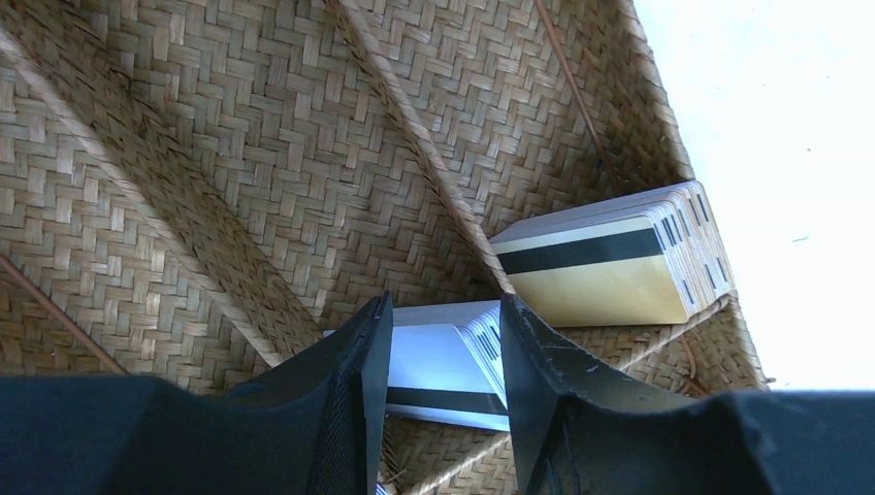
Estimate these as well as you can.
Along the gripper's pointing direction, how far is the fingertip plane from the brown woven divided tray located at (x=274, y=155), in cm? Round it.
8 centimeters.
lateral offset of the brown woven divided tray from the gripper fingers, in cm? Round it.
8 centimeters left.
